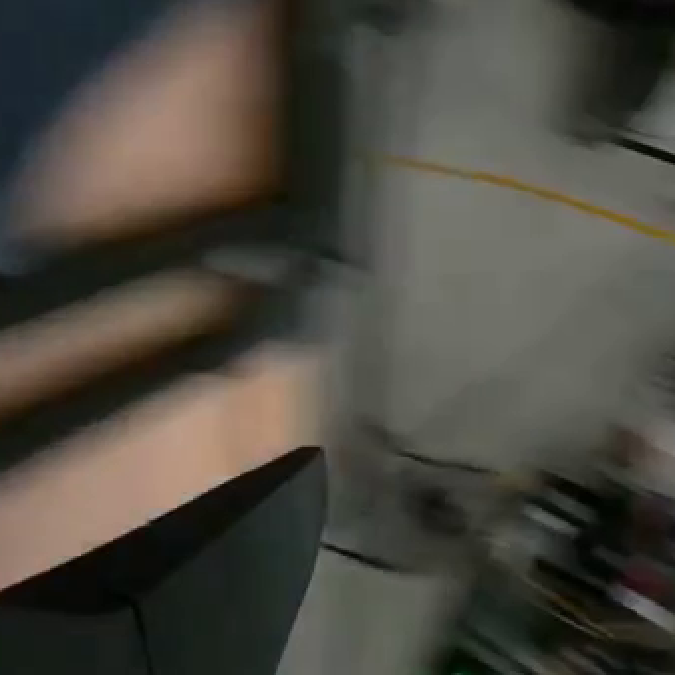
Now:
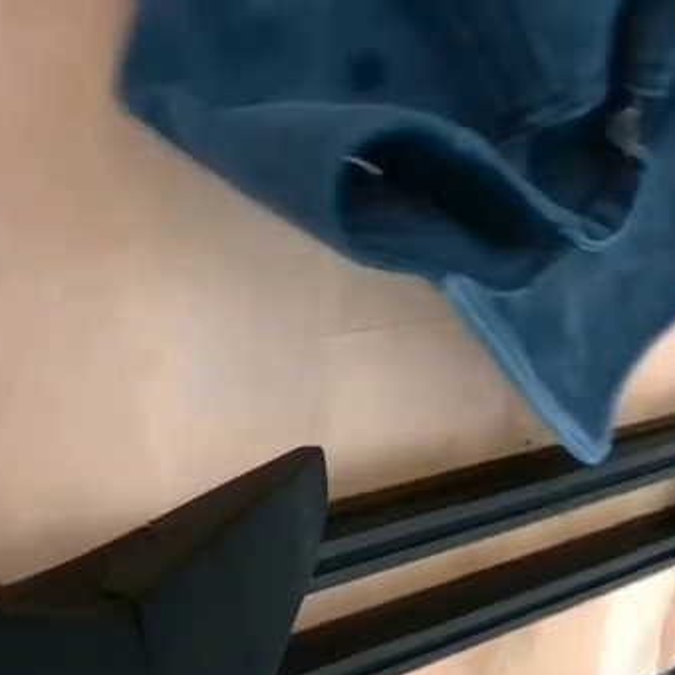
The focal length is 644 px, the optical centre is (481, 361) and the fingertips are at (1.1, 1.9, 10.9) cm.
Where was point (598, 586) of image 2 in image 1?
[106, 421]
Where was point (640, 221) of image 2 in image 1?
out of view
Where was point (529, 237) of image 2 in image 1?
out of view
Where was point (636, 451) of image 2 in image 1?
[99, 259]
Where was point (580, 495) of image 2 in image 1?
[22, 321]
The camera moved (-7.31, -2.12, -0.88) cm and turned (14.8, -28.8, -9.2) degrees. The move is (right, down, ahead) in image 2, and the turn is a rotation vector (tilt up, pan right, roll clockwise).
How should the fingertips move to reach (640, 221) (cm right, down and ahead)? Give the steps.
In image 1: out of view, so can't triangulate
Depth by eye ≈ 22.5 cm
Right of the camera = (x − centre x) × depth ÷ focal length = (640 − 481) × 22.5 ÷ 644 = 5.6 cm
Down from the camera = (y − centre y) × depth ÷ focal length = (221 − 361) × 22.5 ÷ 644 = -4.9 cm
Offset = (right, down, depth) − fingertips = (5.6, -4.9, 22.5) − (1.1, 1.9, 10.9) = (4.5, -6.8, 11.6) cm
Between the fingers? no
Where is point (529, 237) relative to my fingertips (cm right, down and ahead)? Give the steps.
In image 1: out of view, so can't triangulate
Depth by eye ≈ 17.0 cm
Right of the camera = (x − centre x) × depth ÷ focal length = (529 − 481) × 17.0 ÷ 644 = 1.3 cm
Down from the camera = (y − centre y) × depth ÷ focal length = (237 − 361) × 17.0 ÷ 644 = -3.3 cm
Offset = (right, down, depth) − fingertips = (1.3, -3.3, 17.0) − (1.1, 1.9, 10.9) = (0.2, -5.2, 6.1) cm
Between the fingers? no
